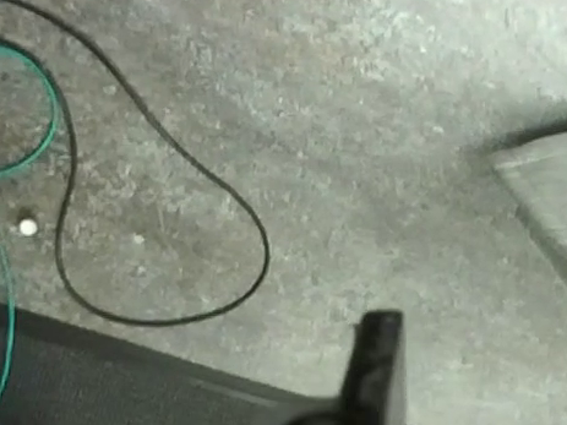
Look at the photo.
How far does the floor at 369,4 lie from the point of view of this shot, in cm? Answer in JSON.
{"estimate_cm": 123.2}
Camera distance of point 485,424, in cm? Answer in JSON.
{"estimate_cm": 139.6}
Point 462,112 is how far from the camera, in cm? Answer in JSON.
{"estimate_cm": 126.4}
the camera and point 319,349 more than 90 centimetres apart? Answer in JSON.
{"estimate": true}
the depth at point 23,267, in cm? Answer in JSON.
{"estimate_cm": 137.1}
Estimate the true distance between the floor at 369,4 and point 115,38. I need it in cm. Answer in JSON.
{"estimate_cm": 34.0}
